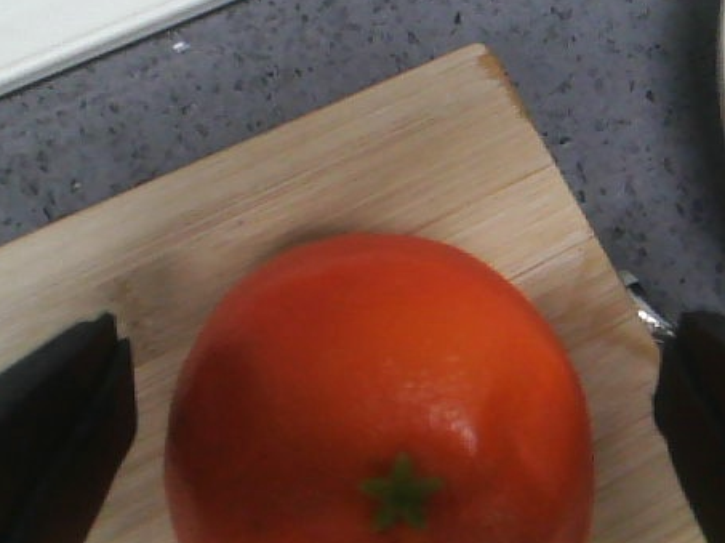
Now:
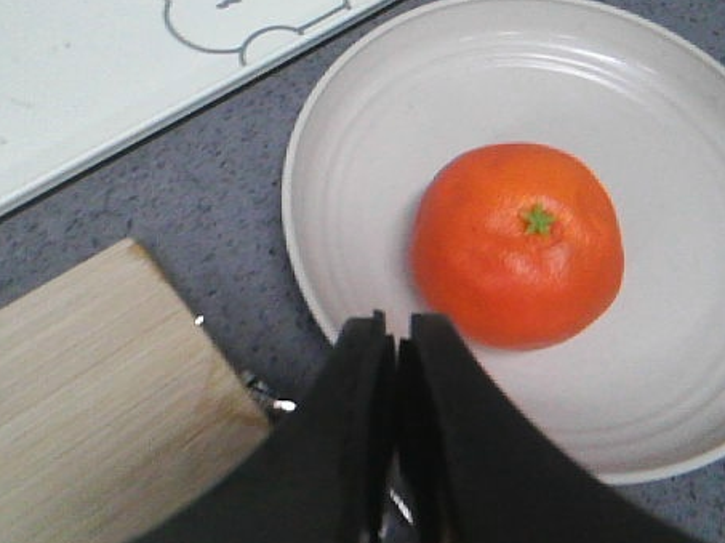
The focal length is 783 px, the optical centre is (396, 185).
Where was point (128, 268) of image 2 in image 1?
[479, 88]
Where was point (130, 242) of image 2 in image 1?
[482, 50]
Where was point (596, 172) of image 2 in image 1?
out of view
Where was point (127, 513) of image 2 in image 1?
hidden
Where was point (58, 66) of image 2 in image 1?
out of view
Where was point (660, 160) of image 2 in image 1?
out of view
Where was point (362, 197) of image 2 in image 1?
out of view
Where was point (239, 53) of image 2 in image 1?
out of view
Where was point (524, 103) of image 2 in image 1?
out of view
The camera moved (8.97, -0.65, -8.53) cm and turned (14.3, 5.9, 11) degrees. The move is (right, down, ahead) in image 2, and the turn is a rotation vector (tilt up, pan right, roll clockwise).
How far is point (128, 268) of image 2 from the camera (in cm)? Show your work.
Match in image 1: (479, 88)
Lens distortion: small
Corrected for the turn = (479, 88) rotated by (-14.3, -5.9, -11) degrees = (397, 277)
Shift in x = 397 - 128 = 269 px
Pixels from centre = 397 - 396 = 1 px
Depth = (focal length × move right - pixels from centre × move ahead) / shift = (783 × 8.97 - 1 × (-8.53)) / 269 = (7023.51 - (-8.53)) / 269 = 7032.04 / 269 = 26.1 cm
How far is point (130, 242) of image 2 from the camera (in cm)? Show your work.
Match in image 1: (482, 50)
Lens distortion: small
Corrected for the turn = (482, 50) rotated by (-14.3, -5.9, -11) degrees = (392, 240)
Shift in x = 392 - 130 = 262 px
Pixels from centre = 392 - 396 = -4 px
Depth = (focal length × move right - pixels from centre × move ahead) / shift = (783 × 8.97 - (-4) × (-8.53)) / 262 = (7023.51 - 34.12) / 262 = 6989.39 / 262 = 26.7 cm
